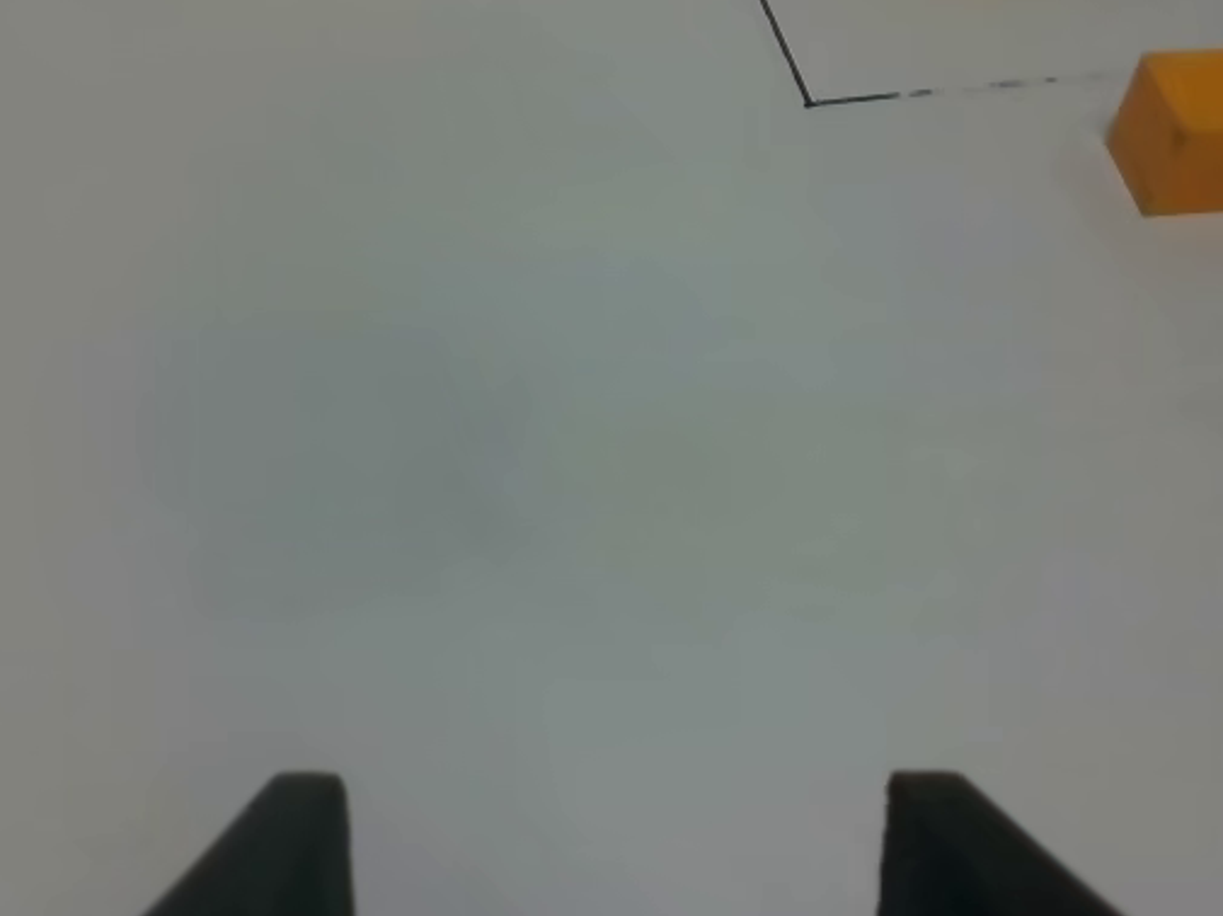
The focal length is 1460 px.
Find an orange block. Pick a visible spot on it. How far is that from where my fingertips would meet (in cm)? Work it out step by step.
Where the fingertips would meet: pixel (630, 823), depth: about 12.4 cm
Orange block: pixel (1202, 127), depth: about 49.4 cm
Forward = object depth - fingertip depth = 49.4 - 12.4 = 37.0 cm
Right of the fingertips: about 20.1 cm
Down from the fingertips: about -14.3 cm
Distance = sqrt(forward^2 + right^2 + down^2) = sqrt(37.0^2 + 20.1^2 + (-14.3)^2) = 44.5 cm
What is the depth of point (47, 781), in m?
0.371
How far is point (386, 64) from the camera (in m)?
0.551
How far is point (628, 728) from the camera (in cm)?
38.9
